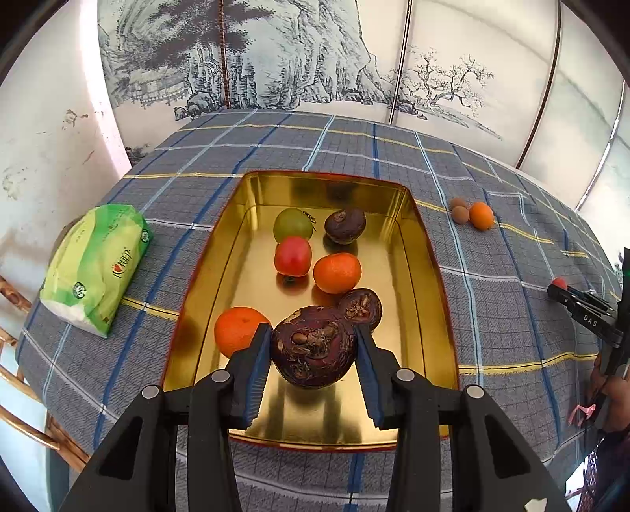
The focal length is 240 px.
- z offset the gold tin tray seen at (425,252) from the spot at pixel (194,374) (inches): 1.5
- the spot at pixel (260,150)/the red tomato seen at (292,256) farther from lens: spot at pixel (260,150)
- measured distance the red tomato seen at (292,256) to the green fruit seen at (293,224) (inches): 1.4
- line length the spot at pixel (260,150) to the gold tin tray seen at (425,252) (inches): 12.8
